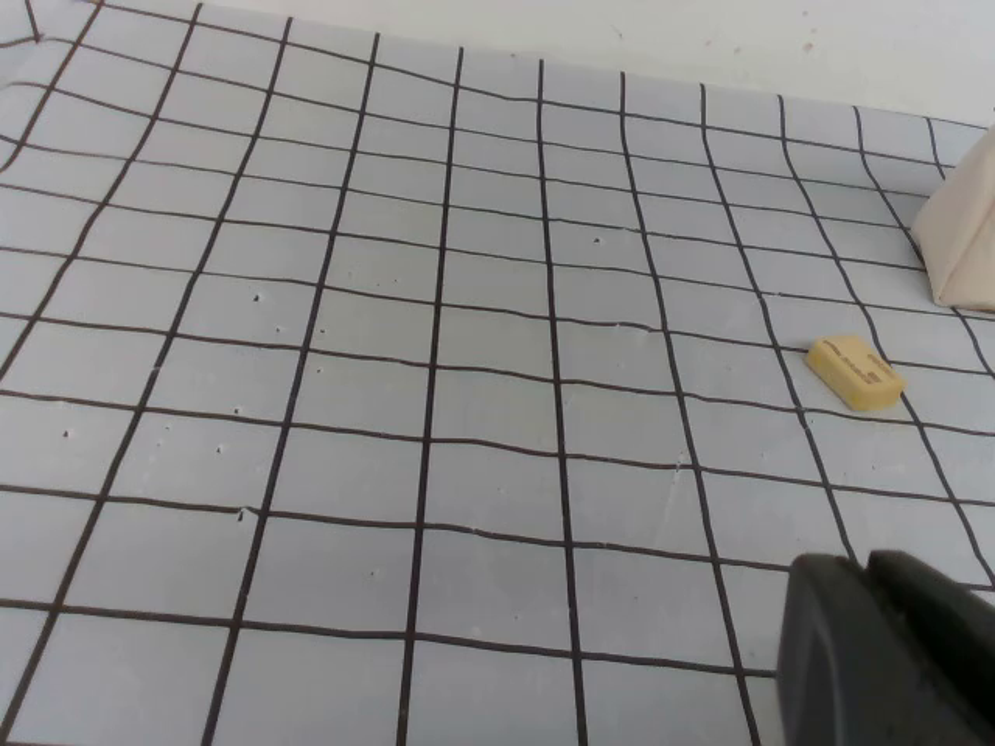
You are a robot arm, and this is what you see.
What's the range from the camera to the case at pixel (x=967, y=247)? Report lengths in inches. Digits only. 17.9
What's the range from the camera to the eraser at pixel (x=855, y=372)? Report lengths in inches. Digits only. 16.2
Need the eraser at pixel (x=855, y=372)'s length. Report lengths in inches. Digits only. 1.7
